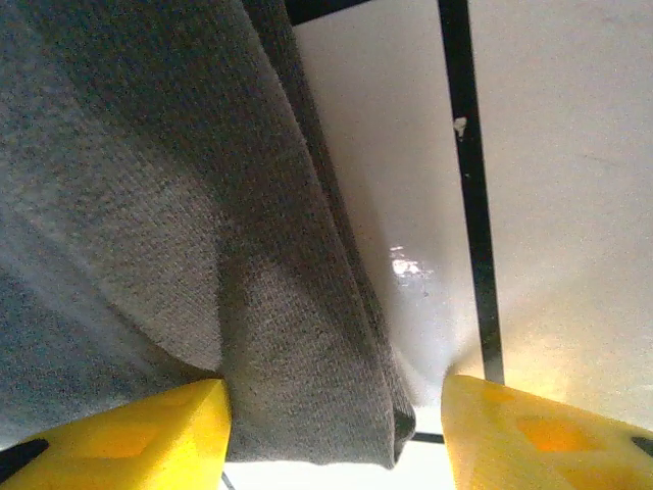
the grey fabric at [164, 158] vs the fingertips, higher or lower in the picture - Higher
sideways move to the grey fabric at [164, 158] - Left 0.031 m
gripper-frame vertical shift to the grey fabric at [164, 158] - Up 0.055 m
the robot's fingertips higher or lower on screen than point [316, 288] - Lower
